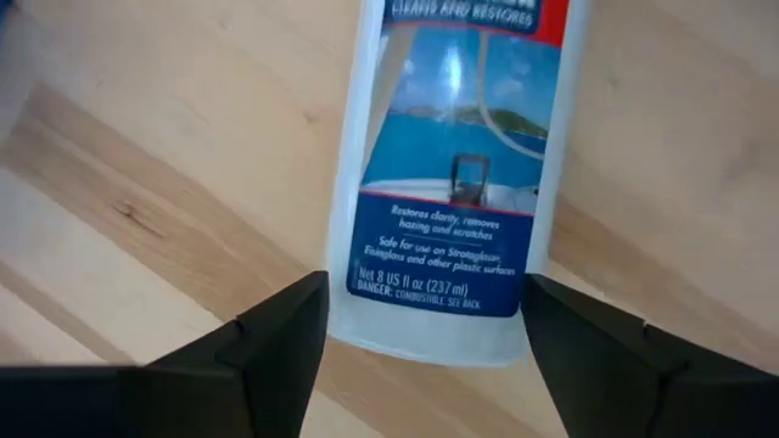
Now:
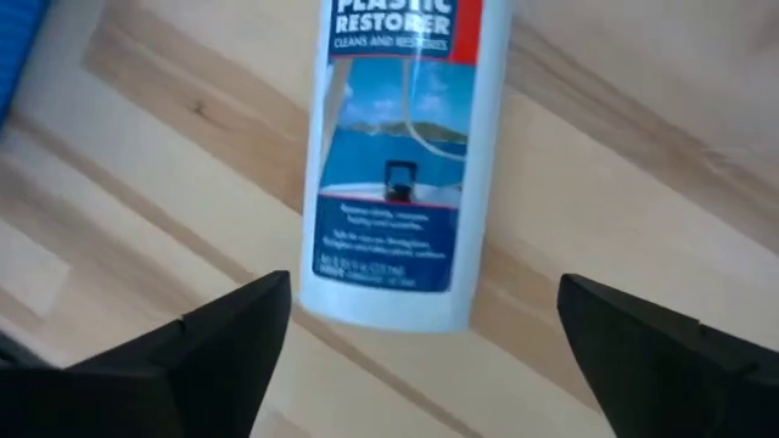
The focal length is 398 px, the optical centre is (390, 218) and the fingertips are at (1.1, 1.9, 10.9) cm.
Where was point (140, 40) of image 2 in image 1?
[69, 137]
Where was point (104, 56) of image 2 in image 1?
[25, 152]
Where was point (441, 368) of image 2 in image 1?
out of view
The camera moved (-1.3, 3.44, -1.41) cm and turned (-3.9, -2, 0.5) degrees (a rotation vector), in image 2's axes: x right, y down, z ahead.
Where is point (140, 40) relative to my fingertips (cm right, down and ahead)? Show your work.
In image 1: (69, 137)
Lens distortion: small
With the camera's turn undone = (69, 137) rotated by (3.9, 2, -0.5) degrees = (86, 114)
Shift in y = 114 − 40 = 74 px
Pixels from centre = 114 − 218 = -104 px
Depth = (focal length × move down − pixels from centre × move ahead) / shift = (398 × 3.44 − (-104) × (-1.41)) / 74 = (1369.12 − 146.64) / 74 = 1222.48 / 74 = 16.5 cm
Right of the camera ≈ -10.5 cm
Down from the camera ≈ -7.5 cm
From the fingertips = (right, down, depth) − fingertips = (-10.5, -7.5, 16.5) − (1.1, 1.9, 10.9) = (-11.6, -9.4, 5.6) cm
Is that point where the fingertips would close? no
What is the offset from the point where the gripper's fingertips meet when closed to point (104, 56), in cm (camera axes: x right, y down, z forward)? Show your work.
In image 1: (25, 152)
Lens distortion: small
With the camera's turn undone = (25, 152) rotated by (3.9, 2, -0.5) degrees = (45, 129)
Shift in y = 129 − 56 = 73 px
Pixels from centre = 129 − 218 = -89 px
Depth = (focal length × move down − pixels from centre × move ahead) / shift = (398 × 3.44 − (-89) × (-1.41)) / 73 = (1369.12 − 125.49) / 73 = 1243.63 / 73 = 17.0 cm
Right of the camera ≈ -12.4 cm
Down from the camera ≈ -7.0 cm
From the fingertips = (right, down, depth) − fingertips = (-12.4, -7.0, 17.0) − (1.1, 1.9, 10.9) = (-13.5, -8.9, 6.1) cm
Is that point where the fingertips would close? no
